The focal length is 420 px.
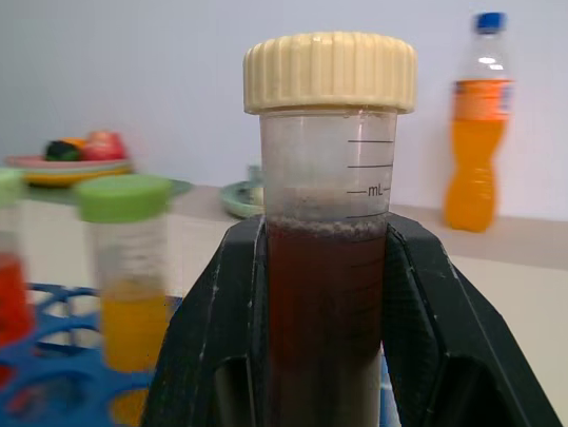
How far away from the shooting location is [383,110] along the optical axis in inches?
2.93

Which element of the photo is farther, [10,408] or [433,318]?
[10,408]

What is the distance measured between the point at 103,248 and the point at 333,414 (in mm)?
105

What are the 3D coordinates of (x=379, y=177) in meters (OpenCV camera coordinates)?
(0.018, -0.007, 0.078)

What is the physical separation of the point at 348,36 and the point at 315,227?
0.033 metres

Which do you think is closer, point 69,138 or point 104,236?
point 104,236

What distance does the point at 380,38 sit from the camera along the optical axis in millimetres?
70

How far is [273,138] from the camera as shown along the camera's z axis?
0.078 metres

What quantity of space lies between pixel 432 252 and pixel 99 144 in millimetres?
779

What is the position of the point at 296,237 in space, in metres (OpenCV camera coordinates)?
(0.003, 0.004, 0.078)

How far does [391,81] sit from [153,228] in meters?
0.112

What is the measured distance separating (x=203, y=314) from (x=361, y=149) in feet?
0.126

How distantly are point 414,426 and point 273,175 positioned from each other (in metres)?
0.049

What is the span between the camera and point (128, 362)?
165 millimetres

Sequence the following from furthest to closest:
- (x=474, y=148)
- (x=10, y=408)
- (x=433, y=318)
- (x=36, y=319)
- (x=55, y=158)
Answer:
1. (x=55, y=158)
2. (x=474, y=148)
3. (x=36, y=319)
4. (x=10, y=408)
5. (x=433, y=318)

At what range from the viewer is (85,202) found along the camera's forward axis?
0.147 metres

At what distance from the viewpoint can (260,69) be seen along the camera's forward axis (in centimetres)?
7.4

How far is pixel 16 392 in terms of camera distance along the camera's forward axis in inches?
6.05

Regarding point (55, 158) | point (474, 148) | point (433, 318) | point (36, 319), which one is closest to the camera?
point (433, 318)

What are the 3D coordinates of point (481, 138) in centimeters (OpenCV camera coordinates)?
(22.6, -8.6, 47.7)

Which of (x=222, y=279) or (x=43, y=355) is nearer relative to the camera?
(x=222, y=279)

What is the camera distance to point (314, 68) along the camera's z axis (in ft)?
0.224

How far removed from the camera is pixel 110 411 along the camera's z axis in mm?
146
